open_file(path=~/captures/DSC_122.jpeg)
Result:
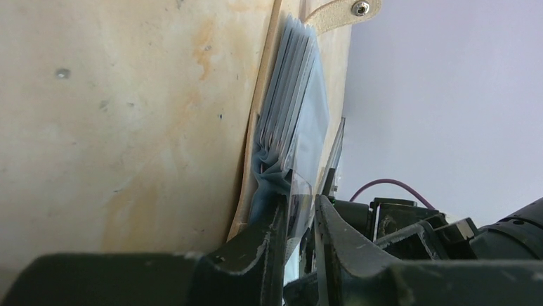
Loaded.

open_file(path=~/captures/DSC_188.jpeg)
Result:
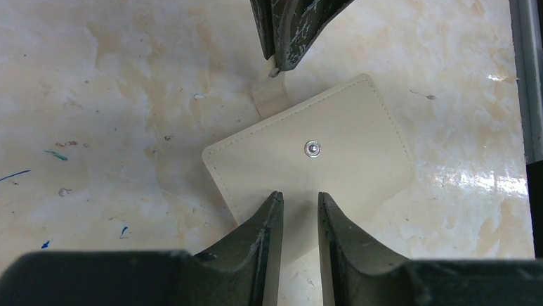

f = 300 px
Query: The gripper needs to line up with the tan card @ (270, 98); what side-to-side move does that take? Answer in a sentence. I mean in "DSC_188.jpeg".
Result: The horizontal offset in the image from the tool tip to the tan card @ (270, 98) is 1.9 cm to the left.
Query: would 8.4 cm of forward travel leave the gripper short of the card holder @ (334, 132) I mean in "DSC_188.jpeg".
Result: no
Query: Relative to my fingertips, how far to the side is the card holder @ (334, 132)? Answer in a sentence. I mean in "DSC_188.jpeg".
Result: The sideways correction needed to align the end effector with the card holder @ (334, 132) is 1.9 cm to the right.
